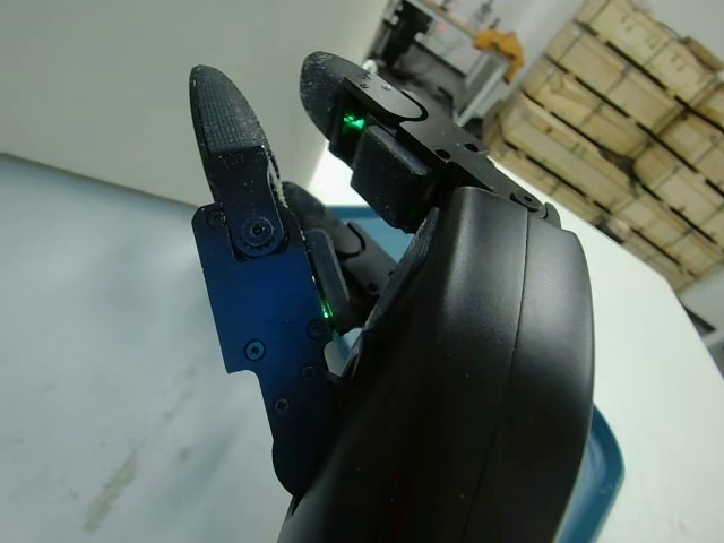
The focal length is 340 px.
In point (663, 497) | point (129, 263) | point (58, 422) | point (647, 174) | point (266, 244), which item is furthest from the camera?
point (647, 174)

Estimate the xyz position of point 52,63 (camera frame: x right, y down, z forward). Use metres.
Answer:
(-0.137, -0.093, 0.153)

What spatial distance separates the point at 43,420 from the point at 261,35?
0.588ft

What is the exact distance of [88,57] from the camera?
0.502 ft

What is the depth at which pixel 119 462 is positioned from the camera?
127 mm

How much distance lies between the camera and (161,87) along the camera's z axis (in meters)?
0.165

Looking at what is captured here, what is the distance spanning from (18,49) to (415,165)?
0.622 ft

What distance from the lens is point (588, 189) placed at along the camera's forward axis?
304.3cm

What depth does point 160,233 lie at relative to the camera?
0.198 meters

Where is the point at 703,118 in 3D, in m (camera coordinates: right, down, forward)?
(2.745, -1.143, 2.534)

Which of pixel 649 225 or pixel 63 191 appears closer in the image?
pixel 63 191

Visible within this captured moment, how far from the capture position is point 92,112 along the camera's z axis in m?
0.170

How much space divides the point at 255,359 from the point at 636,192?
382.7cm

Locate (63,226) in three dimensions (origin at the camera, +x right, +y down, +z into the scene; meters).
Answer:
(-0.148, -0.020, 0.175)

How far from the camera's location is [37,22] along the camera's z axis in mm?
140

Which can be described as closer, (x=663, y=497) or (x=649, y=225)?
(x=663, y=497)

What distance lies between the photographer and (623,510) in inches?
9.00

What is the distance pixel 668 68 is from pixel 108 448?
3876 mm

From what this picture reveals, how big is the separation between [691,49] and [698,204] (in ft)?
3.985

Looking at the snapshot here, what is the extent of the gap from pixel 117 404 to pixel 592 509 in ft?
0.934

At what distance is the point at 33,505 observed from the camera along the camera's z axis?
109 mm

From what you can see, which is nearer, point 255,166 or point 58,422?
point 255,166

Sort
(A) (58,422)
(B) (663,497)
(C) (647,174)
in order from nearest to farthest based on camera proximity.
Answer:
1. (A) (58,422)
2. (B) (663,497)
3. (C) (647,174)
